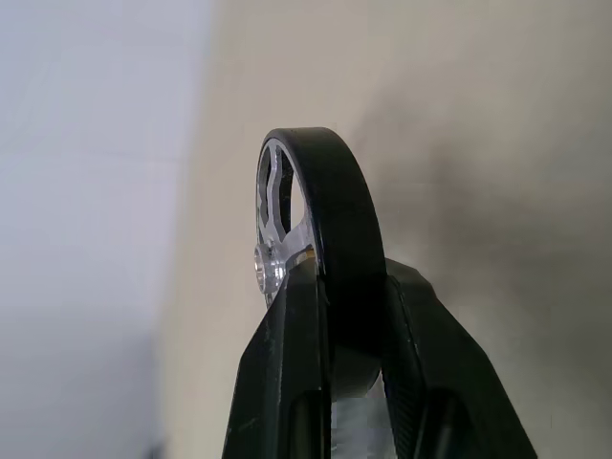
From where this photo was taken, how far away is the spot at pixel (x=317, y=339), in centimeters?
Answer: 6.3 centimeters
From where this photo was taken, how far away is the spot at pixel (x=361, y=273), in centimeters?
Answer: 7.6 centimeters
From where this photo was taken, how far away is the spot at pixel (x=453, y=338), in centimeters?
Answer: 6.5 centimeters
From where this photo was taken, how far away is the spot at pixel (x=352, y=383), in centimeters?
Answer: 8.7 centimeters
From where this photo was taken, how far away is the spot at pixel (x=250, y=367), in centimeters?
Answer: 6.4 centimeters
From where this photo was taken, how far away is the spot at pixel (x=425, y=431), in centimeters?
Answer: 6.1 centimeters
